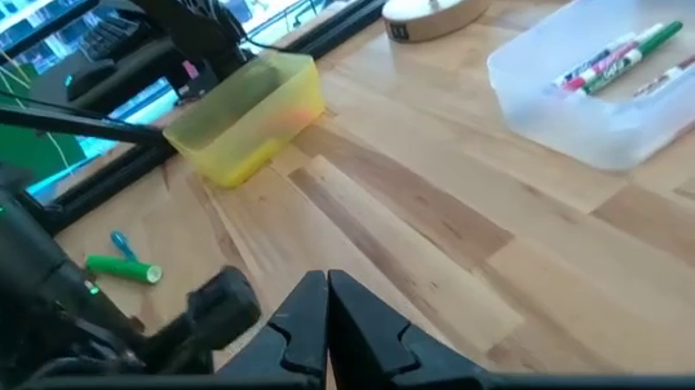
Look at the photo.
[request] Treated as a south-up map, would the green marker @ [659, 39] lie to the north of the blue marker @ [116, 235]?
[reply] No
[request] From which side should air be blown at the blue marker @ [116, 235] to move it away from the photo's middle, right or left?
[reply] Right
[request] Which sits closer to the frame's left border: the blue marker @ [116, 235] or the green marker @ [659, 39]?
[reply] The blue marker
